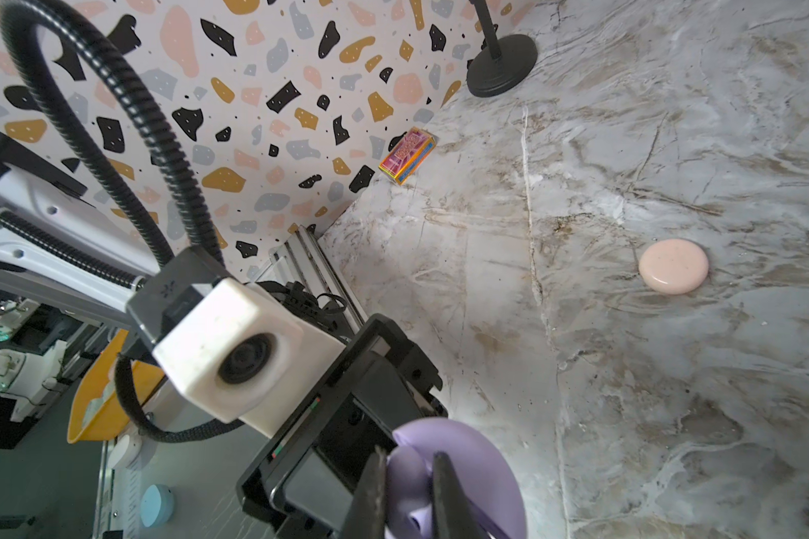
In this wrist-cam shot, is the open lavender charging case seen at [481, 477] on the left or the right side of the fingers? Right
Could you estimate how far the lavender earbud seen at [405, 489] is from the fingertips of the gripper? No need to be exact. 5 millimeters
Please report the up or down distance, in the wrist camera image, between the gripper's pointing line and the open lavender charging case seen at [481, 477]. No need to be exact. Down 6 millimeters
